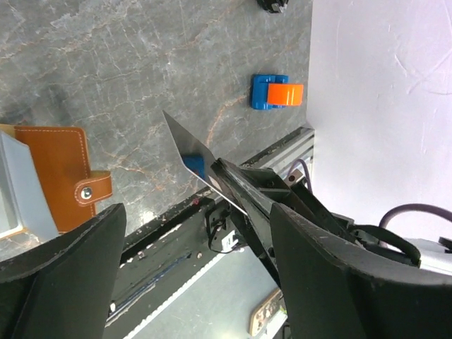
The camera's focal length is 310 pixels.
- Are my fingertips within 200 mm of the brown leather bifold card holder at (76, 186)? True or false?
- true
